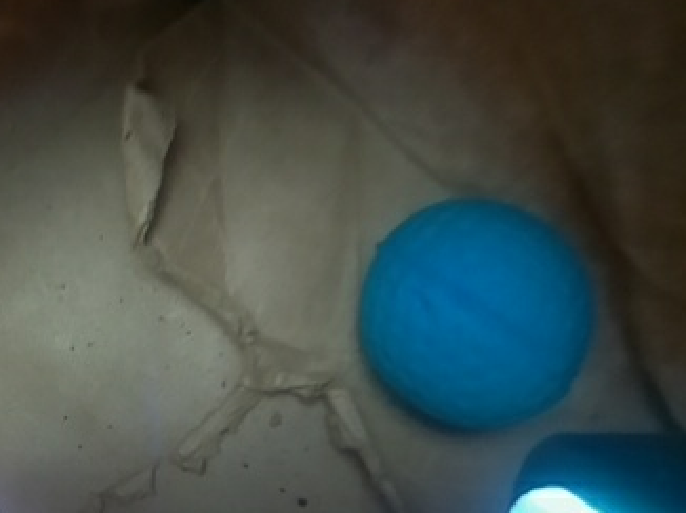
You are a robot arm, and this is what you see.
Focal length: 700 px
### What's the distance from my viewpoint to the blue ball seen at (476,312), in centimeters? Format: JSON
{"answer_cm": 12.3}

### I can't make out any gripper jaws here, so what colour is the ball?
Bright blue

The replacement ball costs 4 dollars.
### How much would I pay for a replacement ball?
4 dollars

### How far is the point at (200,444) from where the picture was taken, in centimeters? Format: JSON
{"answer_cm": 13.7}

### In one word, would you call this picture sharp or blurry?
Blurry

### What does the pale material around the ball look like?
It looks creased, with ragged, torn-looking edges.

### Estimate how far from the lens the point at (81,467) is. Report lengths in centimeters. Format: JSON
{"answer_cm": 13.1}

